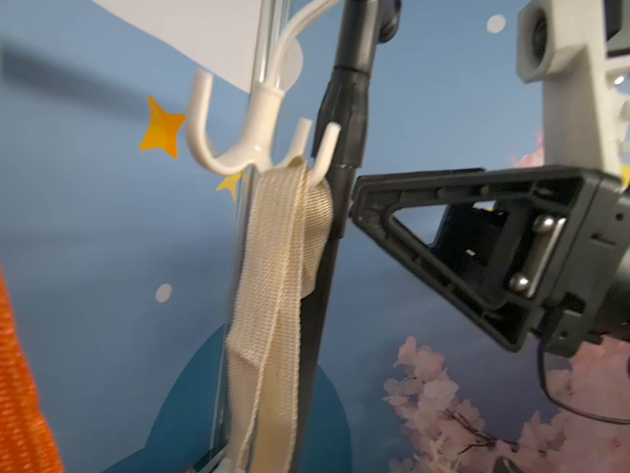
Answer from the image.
camera depth of the spot at pixel x=297, y=173 (cm) = 14.8
depth to the spot at pixel x=127, y=75 (cm) = 38.1
the spot at pixel x=521, y=305 distance from viewpoint (cm) = 13.0
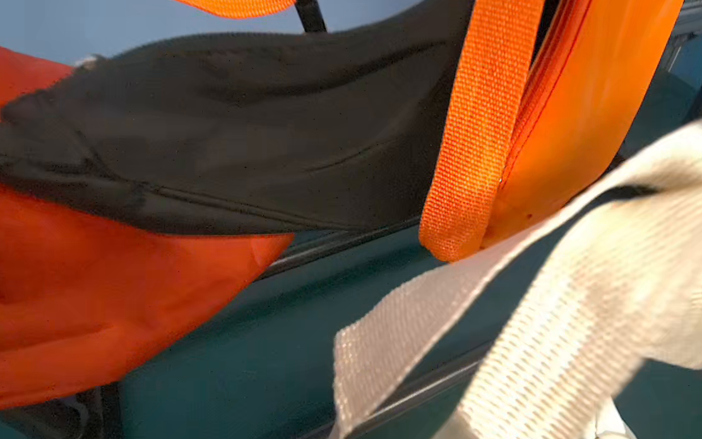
camera depth of the spot at pixel x=151, y=201 (cm) = 15.3
depth to the spot at pixel x=90, y=129 (cm) = 14.8
the spot at pixel x=72, y=368 distance from viewpoint (cm) = 17.7
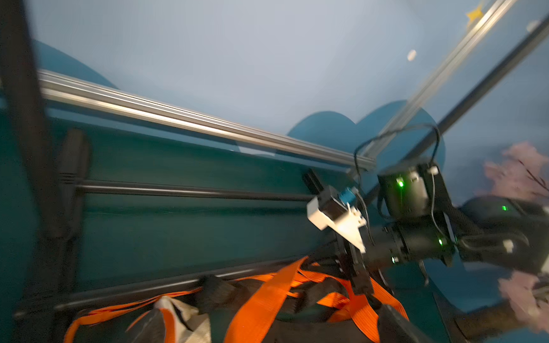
camera depth of the spot at pixel x=471, y=115 (cm) = 65.9
depth to the spot at pixel x=267, y=261 (cm) = 36.2
the spot at pixel x=240, y=290 distance from viewpoint (cm) = 26.7
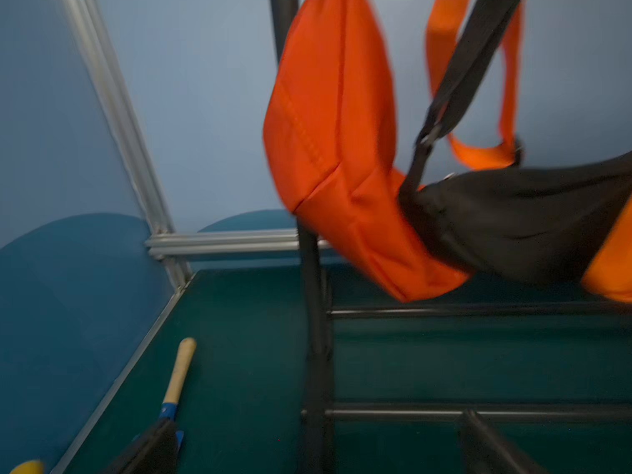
camera depth of the spot at pixel x=120, y=91 (cm) = 44.8
depth to the spot at pixel x=12, y=130 (cm) = 33.0
the spot at pixel x=337, y=49 distance from viewpoint (cm) = 14.4
